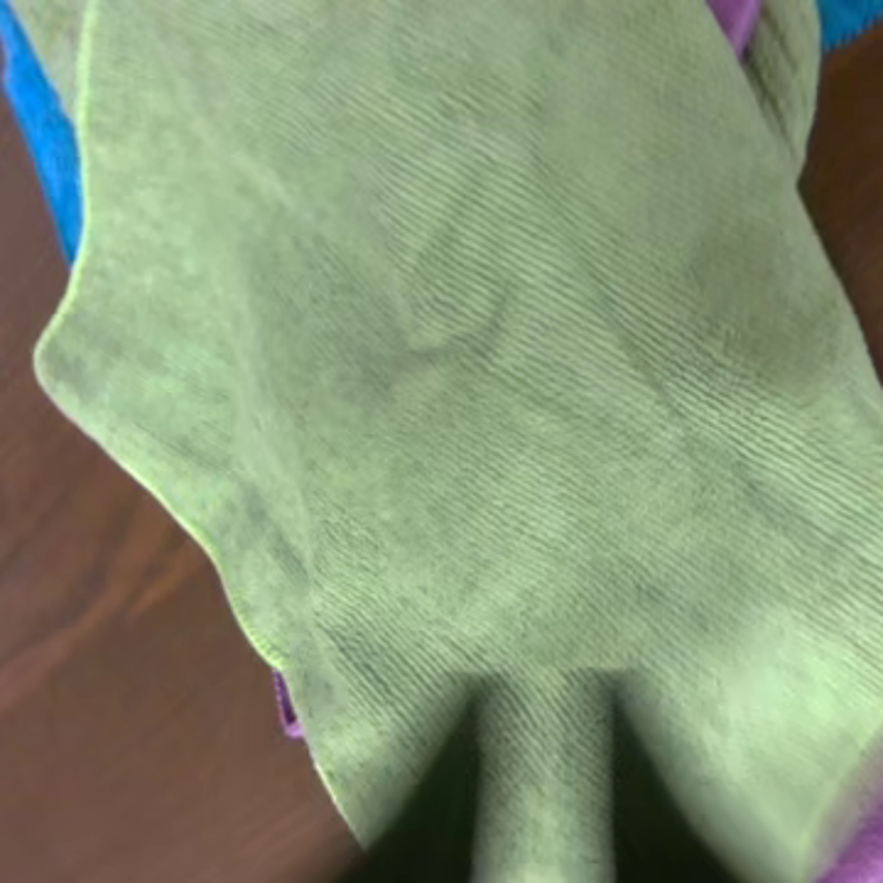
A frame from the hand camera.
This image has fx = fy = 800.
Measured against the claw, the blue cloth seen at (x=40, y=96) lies left.
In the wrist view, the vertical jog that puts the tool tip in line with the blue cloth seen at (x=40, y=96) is 7 centimetres up.
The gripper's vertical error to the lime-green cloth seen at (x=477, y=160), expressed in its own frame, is 5 centimetres up.
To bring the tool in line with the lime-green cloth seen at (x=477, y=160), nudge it left.
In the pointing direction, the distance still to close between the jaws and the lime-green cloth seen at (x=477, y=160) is 12 centimetres.
